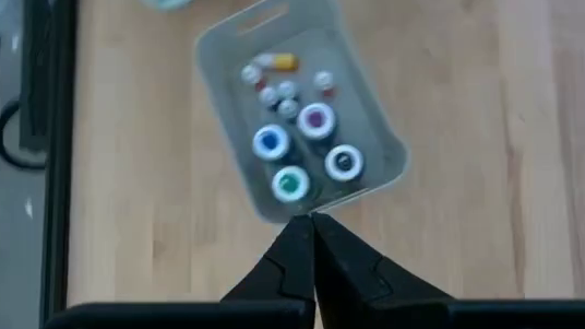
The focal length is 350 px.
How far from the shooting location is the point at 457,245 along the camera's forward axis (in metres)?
0.352

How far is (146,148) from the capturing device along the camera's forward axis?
1.341ft

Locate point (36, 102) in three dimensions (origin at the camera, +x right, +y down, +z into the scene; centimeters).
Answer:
(-32.8, -8.0, 43.1)

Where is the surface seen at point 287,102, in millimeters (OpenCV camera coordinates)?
(-6, -66, 375)

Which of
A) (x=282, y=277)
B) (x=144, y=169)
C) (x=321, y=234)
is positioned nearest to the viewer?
(x=282, y=277)

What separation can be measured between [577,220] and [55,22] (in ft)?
2.024

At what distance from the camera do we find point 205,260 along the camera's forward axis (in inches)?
15.23

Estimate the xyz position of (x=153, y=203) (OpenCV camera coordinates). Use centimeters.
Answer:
(-16.2, 4.6, 40.2)

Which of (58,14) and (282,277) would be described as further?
(58,14)

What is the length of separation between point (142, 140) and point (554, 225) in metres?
0.438

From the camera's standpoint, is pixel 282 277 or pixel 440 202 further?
pixel 440 202

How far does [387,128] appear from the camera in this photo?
0.371m

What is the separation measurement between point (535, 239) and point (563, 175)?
0.066 metres

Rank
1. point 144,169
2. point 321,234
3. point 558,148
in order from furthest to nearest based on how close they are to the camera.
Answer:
1. point 144,169
2. point 558,148
3. point 321,234

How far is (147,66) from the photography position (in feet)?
1.372

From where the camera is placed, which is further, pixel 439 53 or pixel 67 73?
pixel 67 73

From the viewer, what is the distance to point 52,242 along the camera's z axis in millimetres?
402

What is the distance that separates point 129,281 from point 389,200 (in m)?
0.304

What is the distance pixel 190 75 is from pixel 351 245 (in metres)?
0.373

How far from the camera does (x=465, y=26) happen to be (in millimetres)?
369

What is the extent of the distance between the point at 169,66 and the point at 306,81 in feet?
0.545

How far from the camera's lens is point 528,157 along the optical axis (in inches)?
13.75

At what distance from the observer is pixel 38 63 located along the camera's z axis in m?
0.437
